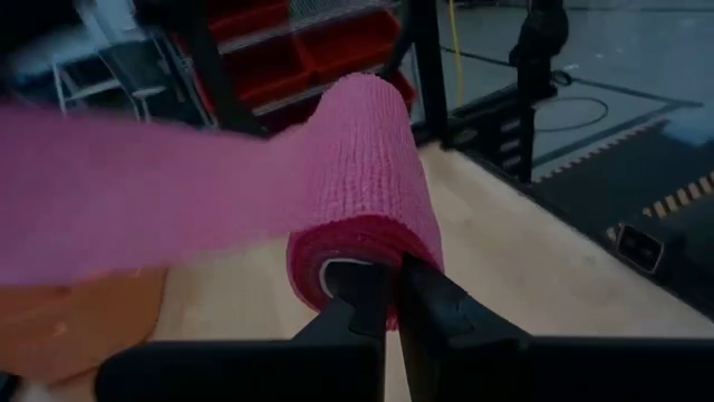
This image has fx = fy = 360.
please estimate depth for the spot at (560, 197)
161.8 cm
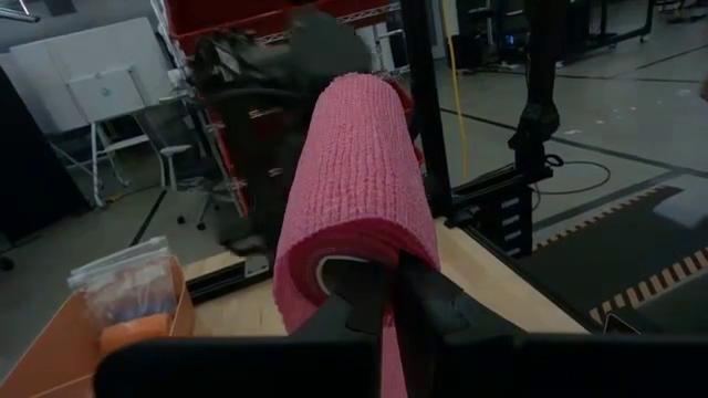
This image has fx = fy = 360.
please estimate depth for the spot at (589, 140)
279.9 cm
